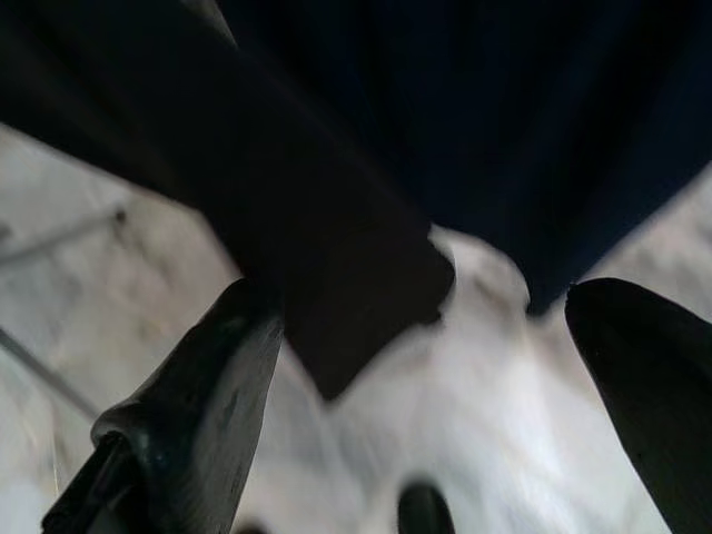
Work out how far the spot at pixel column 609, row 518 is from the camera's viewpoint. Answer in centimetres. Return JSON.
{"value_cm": 56.8}
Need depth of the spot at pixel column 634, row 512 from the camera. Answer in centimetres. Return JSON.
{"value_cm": 56.5}
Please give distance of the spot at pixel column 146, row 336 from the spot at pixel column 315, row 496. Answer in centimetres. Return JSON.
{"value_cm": 39.3}
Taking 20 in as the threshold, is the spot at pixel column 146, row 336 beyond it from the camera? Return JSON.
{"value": true}
